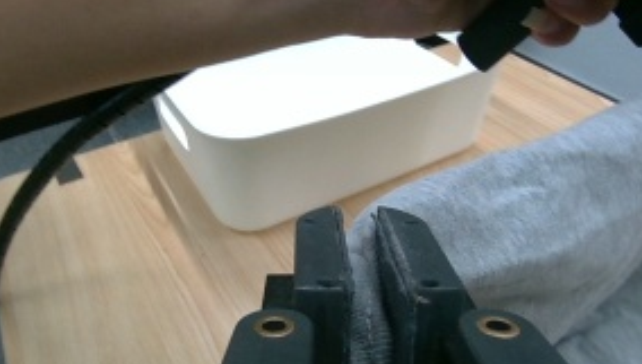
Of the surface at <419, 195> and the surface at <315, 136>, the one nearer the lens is the surface at <419, 195>.
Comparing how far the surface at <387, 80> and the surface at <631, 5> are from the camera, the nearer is the surface at <631, 5>.
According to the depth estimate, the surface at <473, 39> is 240 mm from the camera.
